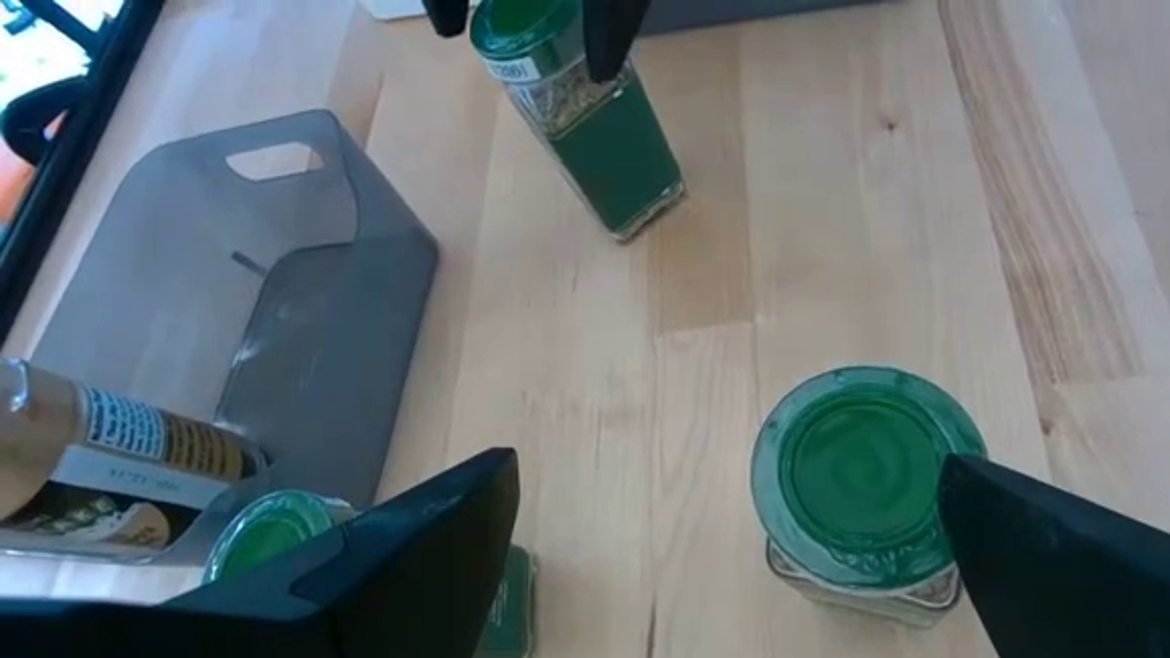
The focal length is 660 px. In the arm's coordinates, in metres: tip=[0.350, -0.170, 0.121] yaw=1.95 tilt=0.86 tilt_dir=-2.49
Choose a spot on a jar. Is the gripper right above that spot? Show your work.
Jar: at (867, 482)
Going straight down, the gripper lands at: (798, 593)
Offset right in the image ≈ 0.025 m
Offset up in the image ≈ 0.004 m
Image right, in the arm's axes = (cos(yaw), sin(yaw)) = (cos(1.95), sin(1.95)) = (-0.370, 0.929)
Image up, in the arm's axes = (-sin(yaw), cos(yaw)) = (-0.929, -0.370)
Move = offset right × image right + offset up × image up = 0.025 × (-0.370, 0.929) + 0.004 × (-0.929, -0.370) = (-0.013, 0.022) m
New position = tip + move = (0.350, -0.170) + (-0.013, 0.022) = (0.337, -0.148) m
Length of the move = √((-0.013)² + 0.022²) = 0.026 m
Lined up (within 0.02 m)? 0.026 ≥ 0.02, so no
